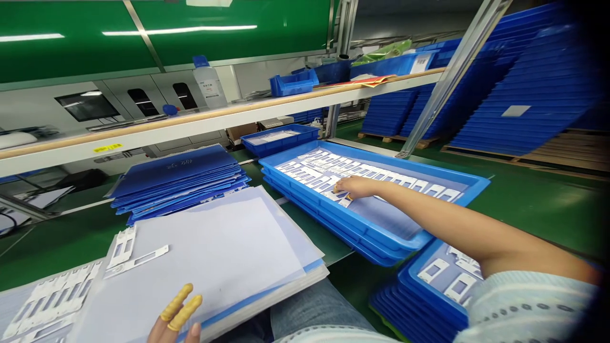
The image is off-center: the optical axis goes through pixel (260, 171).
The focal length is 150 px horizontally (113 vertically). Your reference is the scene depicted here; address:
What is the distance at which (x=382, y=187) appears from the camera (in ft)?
1.166

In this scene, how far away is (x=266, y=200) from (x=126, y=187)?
0.570m

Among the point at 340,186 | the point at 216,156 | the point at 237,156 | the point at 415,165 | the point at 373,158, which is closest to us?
the point at 340,186

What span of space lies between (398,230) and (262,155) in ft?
2.836

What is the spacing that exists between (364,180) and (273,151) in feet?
2.474

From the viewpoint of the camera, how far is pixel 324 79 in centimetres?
74.0

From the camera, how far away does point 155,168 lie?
70.9 centimetres

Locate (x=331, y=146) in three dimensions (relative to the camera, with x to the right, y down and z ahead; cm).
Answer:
(34.7, -16.2, 72.4)

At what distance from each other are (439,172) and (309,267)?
0.532 metres

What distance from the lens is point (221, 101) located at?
1.708ft

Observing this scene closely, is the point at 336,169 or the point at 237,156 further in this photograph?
the point at 237,156

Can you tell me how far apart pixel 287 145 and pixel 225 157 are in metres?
0.559

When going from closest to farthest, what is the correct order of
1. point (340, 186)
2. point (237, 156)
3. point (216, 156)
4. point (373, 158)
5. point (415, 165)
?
1. point (340, 186)
2. point (415, 165)
3. point (373, 158)
4. point (216, 156)
5. point (237, 156)

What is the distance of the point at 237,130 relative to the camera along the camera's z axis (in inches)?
53.84

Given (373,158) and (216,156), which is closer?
(373,158)

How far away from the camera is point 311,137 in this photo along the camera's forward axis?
117.1cm

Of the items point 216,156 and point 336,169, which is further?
point 216,156

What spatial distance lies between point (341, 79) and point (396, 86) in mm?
270

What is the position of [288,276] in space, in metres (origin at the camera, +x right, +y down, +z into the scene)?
(0.058, 0.291, 0.311)

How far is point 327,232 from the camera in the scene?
507 millimetres

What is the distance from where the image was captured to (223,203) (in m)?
0.525

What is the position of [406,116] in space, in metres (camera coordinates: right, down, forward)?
(2.139, -1.077, 2.182)

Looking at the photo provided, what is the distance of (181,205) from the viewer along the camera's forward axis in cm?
63.6
